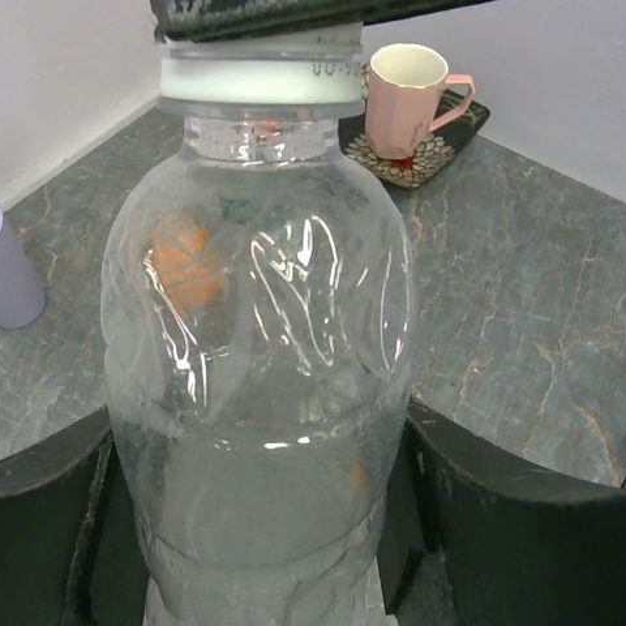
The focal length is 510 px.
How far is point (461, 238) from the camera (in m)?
0.583
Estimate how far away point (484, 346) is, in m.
0.512
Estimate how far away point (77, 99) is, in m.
0.663
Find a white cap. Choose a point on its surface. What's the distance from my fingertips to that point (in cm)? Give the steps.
Where the fingertips would meet: pixel (268, 378), depth ≈ 14.9 cm
White cap: pixel (299, 68), depth ≈ 6.8 cm
Forward = object depth - fingertip depth = 6.8 - 14.9 = -8.1 cm
Right of the fingertips ≈ 0.5 cm
Down from the fingertips ≈ -5.2 cm
Straight-line distance = sqrt(forward^2 + right^2 + down^2) = sqrt((-8.1)^2 + 0.5^2 + (-5.2)^2) = 9.6 cm
